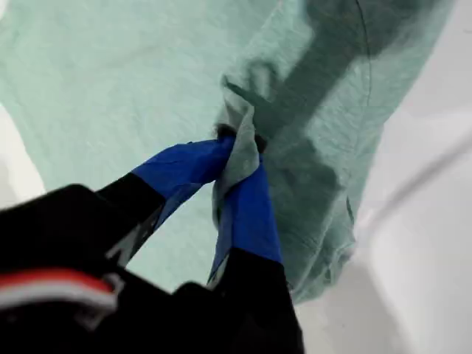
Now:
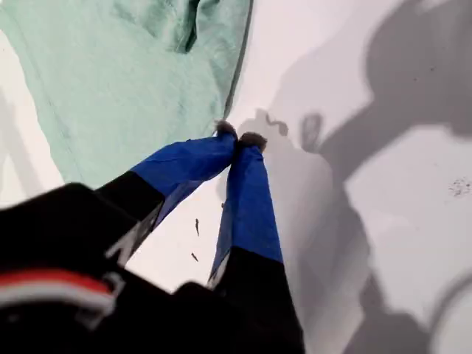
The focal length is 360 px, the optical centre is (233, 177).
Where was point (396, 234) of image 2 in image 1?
out of view
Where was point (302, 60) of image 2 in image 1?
[375, 285]
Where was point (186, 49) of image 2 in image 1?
hidden
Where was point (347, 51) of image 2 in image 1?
[417, 298]
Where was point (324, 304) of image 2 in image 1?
out of view
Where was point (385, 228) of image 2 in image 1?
out of view
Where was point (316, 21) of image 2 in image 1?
[394, 267]
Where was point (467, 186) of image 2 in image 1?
out of view
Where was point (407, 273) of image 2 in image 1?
out of view
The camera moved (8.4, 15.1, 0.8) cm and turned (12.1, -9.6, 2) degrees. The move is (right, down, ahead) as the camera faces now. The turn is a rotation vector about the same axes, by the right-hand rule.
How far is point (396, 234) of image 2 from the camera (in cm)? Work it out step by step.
Same point in image 1: out of view, so can't triangulate
Depth by eye ≈ 15.4 cm
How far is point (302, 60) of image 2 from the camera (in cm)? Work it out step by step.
Same point in image 1: (375, 285)
Lens distortion: small
With the camera's turn undone = (375, 285) rotated by (-12.1, 9.6, -2) degrees = (475, 383)
Shift in y = 383 - 60 = 323 px
Pixels from centre = 383 - 177 = 206 px
Depth = (focal length × move down - pixels from centre × move ahead) / shift = (360 × 15.1 - 206 × 0.8) / 323 = (5436 - 164.8) / 323 = 5271.2 / 323 = 16.3 cm
